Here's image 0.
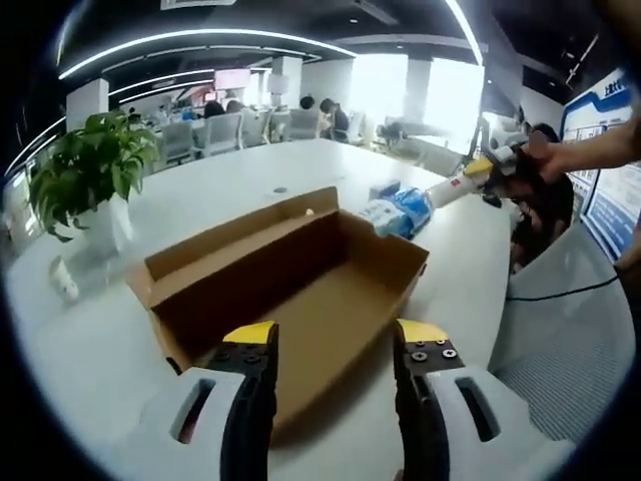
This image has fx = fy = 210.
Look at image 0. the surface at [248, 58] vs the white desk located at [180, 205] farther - the surface at [248, 58]
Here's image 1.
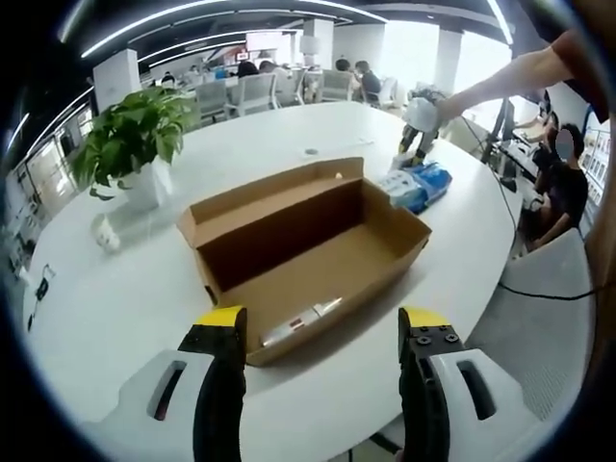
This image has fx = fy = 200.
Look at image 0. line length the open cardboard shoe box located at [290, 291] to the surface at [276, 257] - 6.2 cm
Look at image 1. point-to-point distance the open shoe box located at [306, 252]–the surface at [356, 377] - 21.2 cm
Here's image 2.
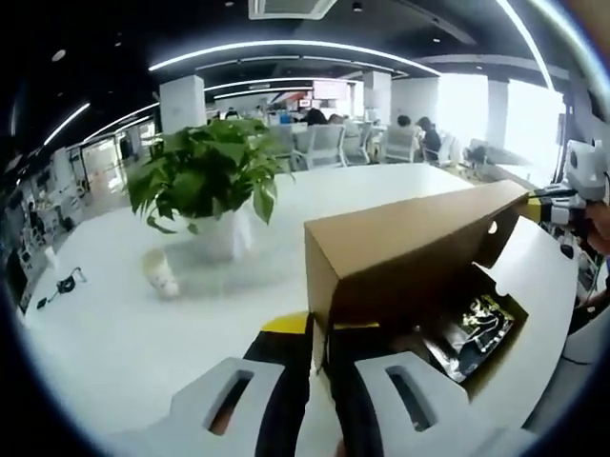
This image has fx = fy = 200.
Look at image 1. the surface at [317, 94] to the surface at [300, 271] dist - 322.0 cm
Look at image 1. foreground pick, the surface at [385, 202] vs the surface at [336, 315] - the surface at [336, 315]
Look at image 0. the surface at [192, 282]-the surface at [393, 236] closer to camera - the surface at [192, 282]
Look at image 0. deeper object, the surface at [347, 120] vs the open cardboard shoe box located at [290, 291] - the surface at [347, 120]
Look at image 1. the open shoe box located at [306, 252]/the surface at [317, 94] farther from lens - the surface at [317, 94]
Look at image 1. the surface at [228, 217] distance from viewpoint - 36.8 cm
